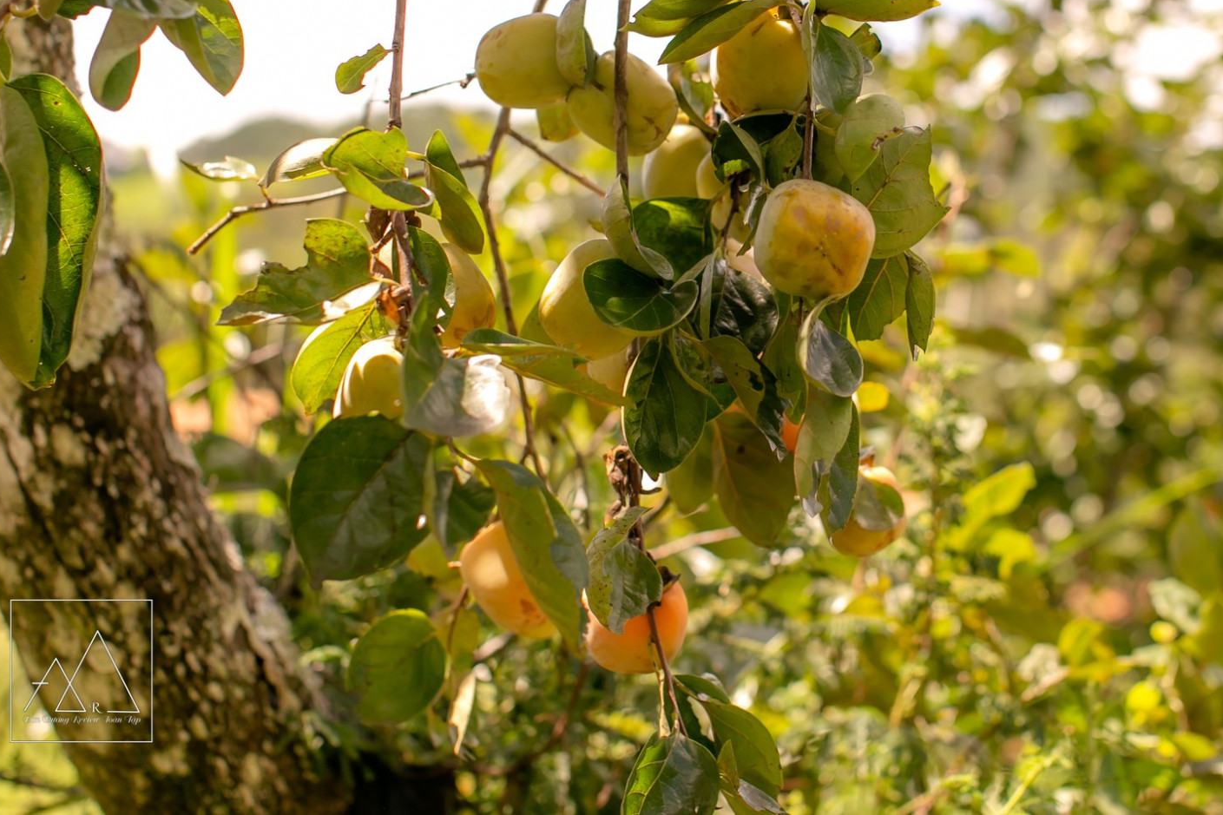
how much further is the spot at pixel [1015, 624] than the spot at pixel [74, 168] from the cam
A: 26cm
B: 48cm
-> B
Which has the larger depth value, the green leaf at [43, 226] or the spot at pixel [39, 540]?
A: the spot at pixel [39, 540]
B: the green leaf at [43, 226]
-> A
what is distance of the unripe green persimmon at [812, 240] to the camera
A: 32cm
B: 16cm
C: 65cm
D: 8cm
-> C
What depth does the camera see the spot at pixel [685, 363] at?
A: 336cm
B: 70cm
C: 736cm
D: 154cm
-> B
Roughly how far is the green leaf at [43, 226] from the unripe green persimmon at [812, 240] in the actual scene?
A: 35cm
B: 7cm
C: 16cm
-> A
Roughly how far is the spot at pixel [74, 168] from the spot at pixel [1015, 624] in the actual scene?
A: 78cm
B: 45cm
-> A
